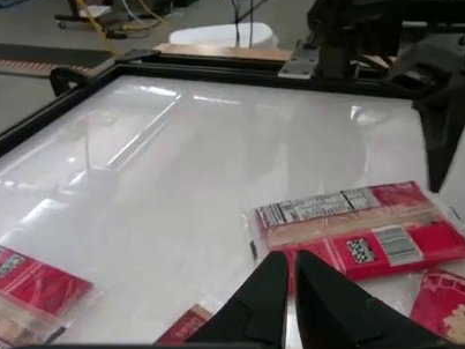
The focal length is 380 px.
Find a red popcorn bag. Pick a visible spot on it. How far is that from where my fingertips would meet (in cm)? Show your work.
Where the fingertips would meet: pixel (291, 272), depth ≈ 11.0 cm
Red popcorn bag: pixel (377, 231), depth ≈ 30.7 cm
Forward = object depth - fingertip depth = 30.7 - 11.0 = 19.7 cm
Right of the fingertips ≈ 8.9 cm
Down from the fingertips ≈ 0.1 cm
Total distance = √(forward² + right² + down²) = √(19.7² + 8.9² + 0.1²) = 21.6 cm
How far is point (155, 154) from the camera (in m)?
0.438
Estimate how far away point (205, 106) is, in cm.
52.7
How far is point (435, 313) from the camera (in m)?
0.245
